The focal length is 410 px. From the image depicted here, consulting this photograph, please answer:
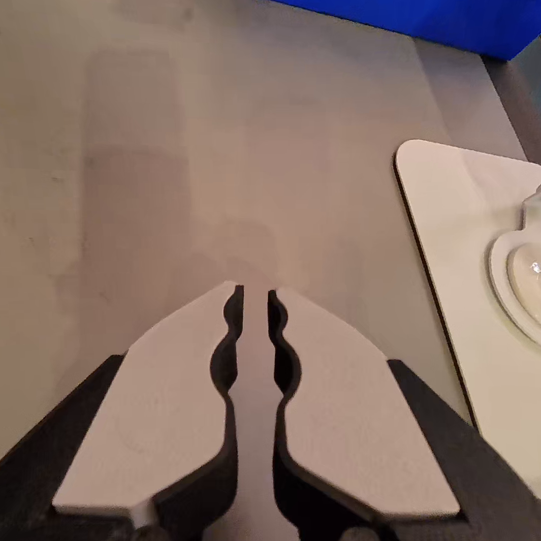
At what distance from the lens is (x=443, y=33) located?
1.227 ft

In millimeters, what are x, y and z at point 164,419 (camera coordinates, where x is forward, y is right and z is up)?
(76, -21, -30)

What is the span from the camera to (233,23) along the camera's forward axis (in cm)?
28.7

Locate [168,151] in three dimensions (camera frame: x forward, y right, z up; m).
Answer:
(0.215, -0.053, 0.058)

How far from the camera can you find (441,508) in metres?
0.06

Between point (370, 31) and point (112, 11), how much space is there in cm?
20.1

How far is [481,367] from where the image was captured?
22.0 cm

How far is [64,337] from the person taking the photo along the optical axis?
152mm

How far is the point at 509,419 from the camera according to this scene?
209 millimetres

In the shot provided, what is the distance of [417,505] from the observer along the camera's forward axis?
62 millimetres

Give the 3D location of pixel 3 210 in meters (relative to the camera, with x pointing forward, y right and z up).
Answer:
(0.167, -0.111, 0.023)

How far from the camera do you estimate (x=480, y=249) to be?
0.27 meters

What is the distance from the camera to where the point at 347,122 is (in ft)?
0.93
